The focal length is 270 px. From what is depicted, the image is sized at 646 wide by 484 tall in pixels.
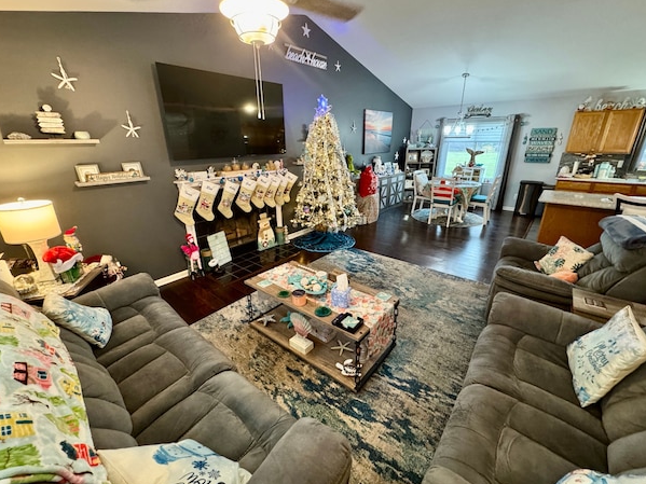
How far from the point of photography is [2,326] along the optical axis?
3.09 ft

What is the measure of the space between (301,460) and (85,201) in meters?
2.83

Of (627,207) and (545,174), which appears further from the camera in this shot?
(545,174)

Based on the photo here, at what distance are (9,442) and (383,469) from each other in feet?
4.79

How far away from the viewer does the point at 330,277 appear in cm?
234

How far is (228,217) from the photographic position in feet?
11.4

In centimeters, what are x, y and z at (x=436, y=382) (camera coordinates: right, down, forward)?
(78, 96, 187)

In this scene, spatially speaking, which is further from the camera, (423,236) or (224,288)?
(423,236)

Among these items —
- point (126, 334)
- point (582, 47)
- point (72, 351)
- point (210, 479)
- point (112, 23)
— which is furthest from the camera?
point (582, 47)

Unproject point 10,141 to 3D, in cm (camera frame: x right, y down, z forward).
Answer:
(-228, -73, 196)

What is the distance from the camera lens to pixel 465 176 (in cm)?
579

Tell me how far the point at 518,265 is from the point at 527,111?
5038 millimetres

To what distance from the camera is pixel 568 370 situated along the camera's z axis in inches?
55.5

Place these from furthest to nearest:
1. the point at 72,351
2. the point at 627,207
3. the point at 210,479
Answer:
the point at 627,207 > the point at 72,351 > the point at 210,479

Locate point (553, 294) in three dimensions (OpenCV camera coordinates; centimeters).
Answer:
(164, 37, 193)

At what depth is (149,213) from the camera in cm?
288

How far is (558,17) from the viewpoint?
293 cm

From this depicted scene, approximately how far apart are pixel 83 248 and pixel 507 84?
6.76 metres

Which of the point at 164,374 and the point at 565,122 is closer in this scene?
the point at 164,374

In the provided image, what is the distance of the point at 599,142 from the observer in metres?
4.79

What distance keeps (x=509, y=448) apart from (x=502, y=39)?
4.46 metres

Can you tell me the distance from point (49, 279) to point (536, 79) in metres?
6.91

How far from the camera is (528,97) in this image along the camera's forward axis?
5499mm
